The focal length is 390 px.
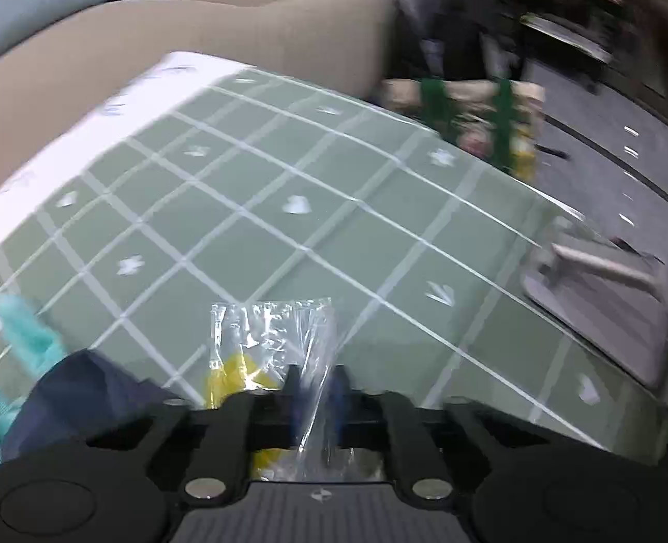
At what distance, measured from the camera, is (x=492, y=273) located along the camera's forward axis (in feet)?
0.648

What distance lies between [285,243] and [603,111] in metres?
1.623

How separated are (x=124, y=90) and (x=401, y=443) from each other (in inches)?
15.96

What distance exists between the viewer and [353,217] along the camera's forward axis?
0.217 metres

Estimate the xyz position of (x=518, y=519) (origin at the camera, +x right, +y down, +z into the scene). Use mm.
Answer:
(29, 38, 45)

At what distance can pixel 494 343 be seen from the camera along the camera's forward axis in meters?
0.174

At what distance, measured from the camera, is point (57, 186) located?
0.238m

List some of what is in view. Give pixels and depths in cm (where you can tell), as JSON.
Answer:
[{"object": "green checked cloth", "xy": [267, 187], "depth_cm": 23.0}, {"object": "clear plastic bag", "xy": [275, 337]}]

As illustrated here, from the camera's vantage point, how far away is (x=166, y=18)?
45.7 cm

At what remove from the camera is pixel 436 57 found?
2.042ft

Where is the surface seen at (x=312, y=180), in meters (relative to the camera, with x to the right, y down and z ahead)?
(-0.013, -0.056, 0.233)

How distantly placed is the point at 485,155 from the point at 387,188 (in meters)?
0.539

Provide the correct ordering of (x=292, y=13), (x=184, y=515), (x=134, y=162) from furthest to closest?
(x=292, y=13) > (x=134, y=162) > (x=184, y=515)

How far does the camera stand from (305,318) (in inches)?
7.05

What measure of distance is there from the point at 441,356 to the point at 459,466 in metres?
0.103

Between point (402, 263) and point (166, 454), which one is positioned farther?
point (402, 263)

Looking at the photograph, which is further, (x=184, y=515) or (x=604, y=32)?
(x=604, y=32)

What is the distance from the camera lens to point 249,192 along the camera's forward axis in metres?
0.228
